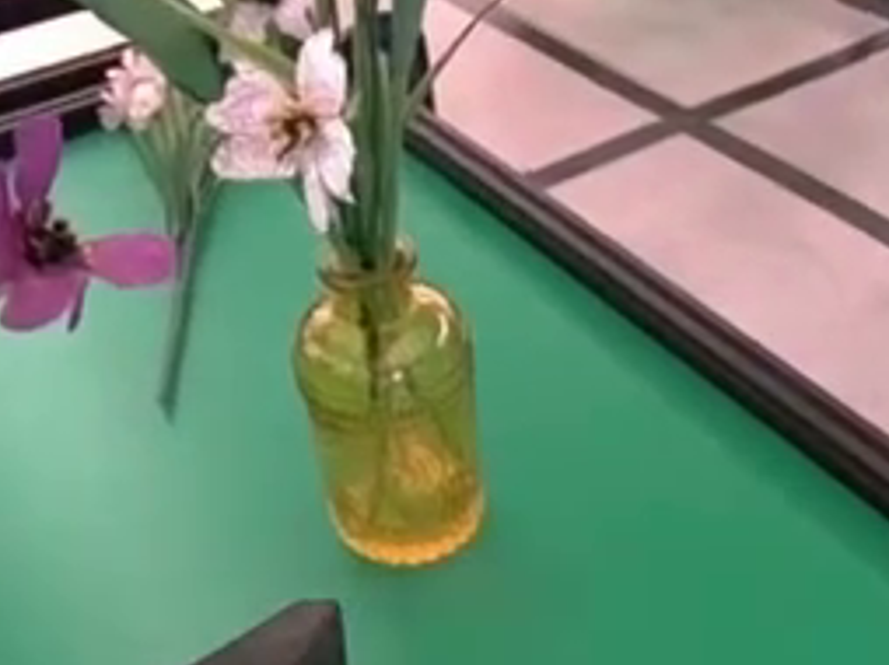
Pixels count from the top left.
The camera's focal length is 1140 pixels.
Q: What's the z-distance of the amber vase near <379, 355> from the camera?
[A] 1.93 meters
[B] 0.67 meters
[C] 1.14 meters
[D] 0.40 meters
A: D
Q: Width across the amber vase near <379, 355>, please.
[A] 0.10 meters
[B] 0.06 meters
[C] 0.16 meters
A: B
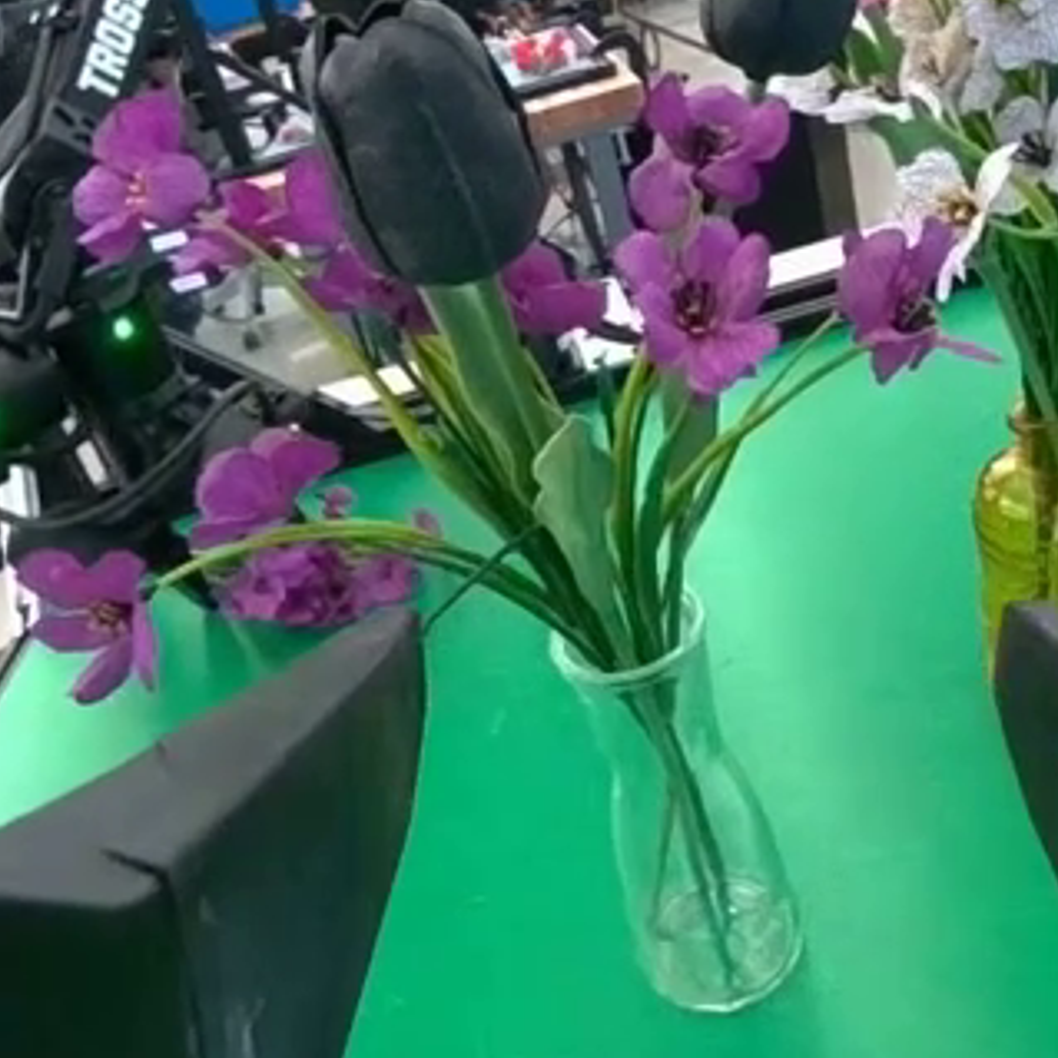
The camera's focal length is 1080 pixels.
Q: What's the z-distance of the dark bloom near <422, 137> from the camera?
[A] 0.02 meters
[B] 0.08 meters
[C] 0.16 meters
[D] 0.04 meters
A: C
Q: Width across the dark bloom near <422, 137>, please.
[A] 0.06 meters
[B] 0.03 meters
[C] 0.21 meters
[D] 0.11 meters
A: B
